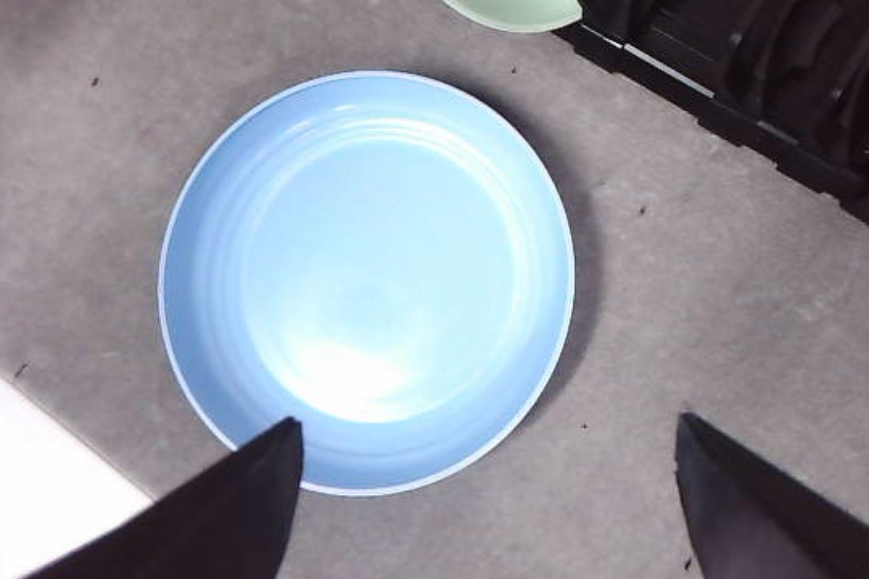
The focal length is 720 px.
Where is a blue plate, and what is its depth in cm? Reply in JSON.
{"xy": [370, 279], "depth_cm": 36.1}
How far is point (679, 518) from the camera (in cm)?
33.4
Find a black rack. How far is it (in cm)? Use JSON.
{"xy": [794, 42], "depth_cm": 33.4}
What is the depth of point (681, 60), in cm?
34.6
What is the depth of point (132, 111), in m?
0.394
